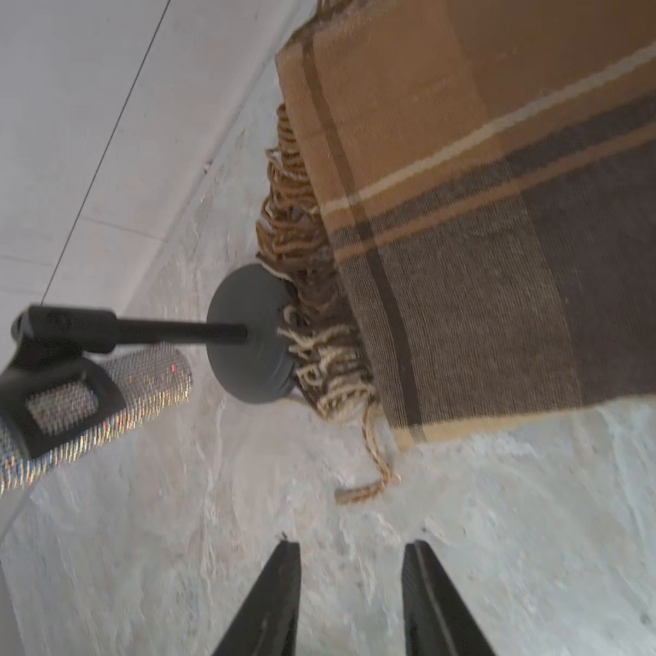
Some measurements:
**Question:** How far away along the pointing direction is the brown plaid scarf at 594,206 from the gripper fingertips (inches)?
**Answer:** Around 5.0 inches forward.

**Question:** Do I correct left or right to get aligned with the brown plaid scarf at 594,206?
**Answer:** The brown plaid scarf at 594,206? right.

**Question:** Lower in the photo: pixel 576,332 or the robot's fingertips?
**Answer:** In the photo, the robot's fingertips appear lower than pixel 576,332.

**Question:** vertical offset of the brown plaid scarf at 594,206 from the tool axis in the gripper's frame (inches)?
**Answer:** Go 2.4 inches up.

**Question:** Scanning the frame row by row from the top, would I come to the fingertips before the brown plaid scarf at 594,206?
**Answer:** No.

